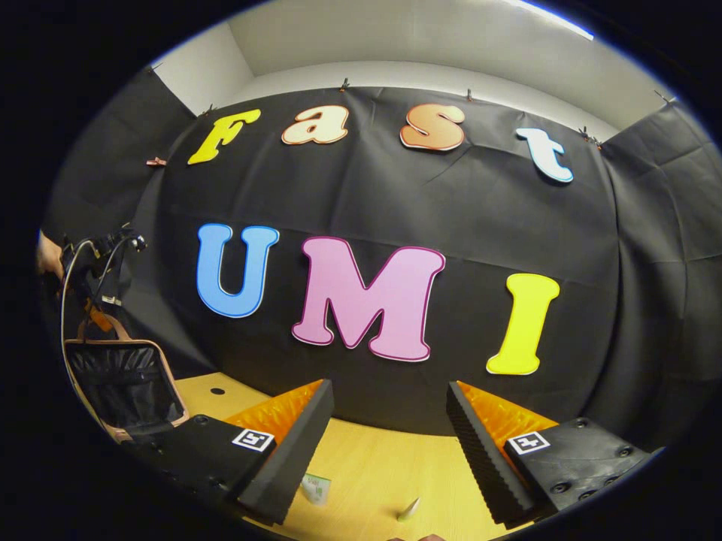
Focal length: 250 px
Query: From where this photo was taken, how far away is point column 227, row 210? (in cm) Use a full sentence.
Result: The z-distance from the camera to point column 227, row 210 is 66.9 cm.
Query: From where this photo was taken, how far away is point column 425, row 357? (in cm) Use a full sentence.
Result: From the viewpoint of this photo, point column 425, row 357 is 52.2 cm away.
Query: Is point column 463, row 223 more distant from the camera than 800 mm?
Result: no
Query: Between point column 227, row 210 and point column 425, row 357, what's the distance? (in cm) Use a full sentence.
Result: The vector from point column 227, row 210 to point column 425, row 357 has a length of 75.5 cm.
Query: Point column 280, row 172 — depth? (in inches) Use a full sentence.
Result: The estimated depth of point column 280, row 172 from the camera is 26.2 in.
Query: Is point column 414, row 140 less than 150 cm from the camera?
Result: yes
